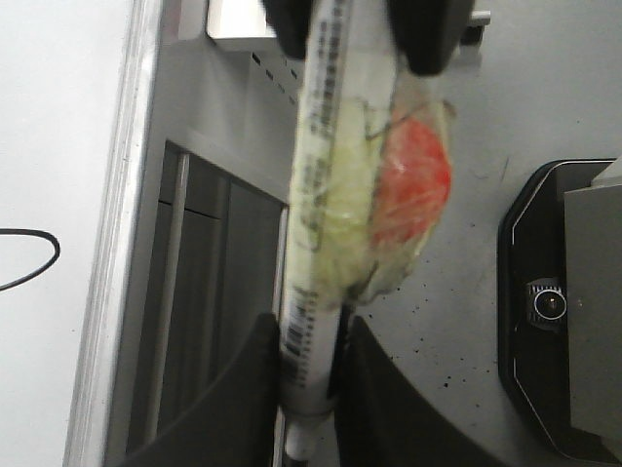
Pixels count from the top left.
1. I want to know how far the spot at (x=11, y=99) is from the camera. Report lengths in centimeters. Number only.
23.3
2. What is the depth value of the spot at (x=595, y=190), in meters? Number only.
0.691
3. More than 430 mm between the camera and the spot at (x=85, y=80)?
no
